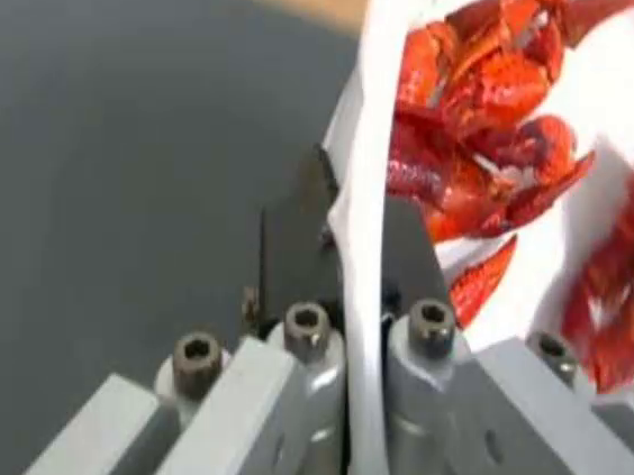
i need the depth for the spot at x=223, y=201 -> 29 cm
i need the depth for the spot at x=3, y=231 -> 24 cm
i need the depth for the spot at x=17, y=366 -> 23 cm
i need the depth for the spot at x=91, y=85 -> 28 cm
